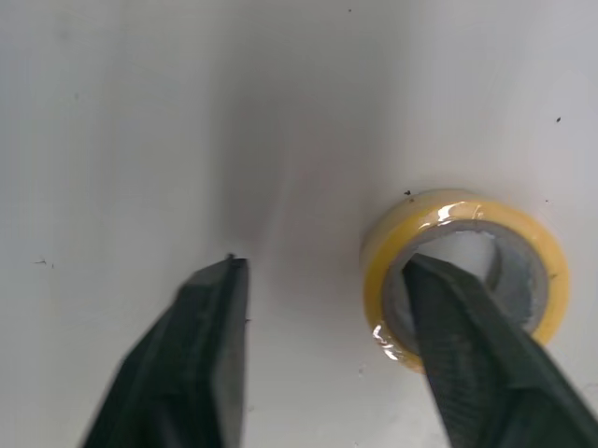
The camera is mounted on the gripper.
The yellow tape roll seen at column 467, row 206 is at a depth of 9.1 cm.
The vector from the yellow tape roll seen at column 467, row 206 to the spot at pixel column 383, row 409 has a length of 5.9 cm.
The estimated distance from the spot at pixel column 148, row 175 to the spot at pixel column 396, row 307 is 7.6 cm.
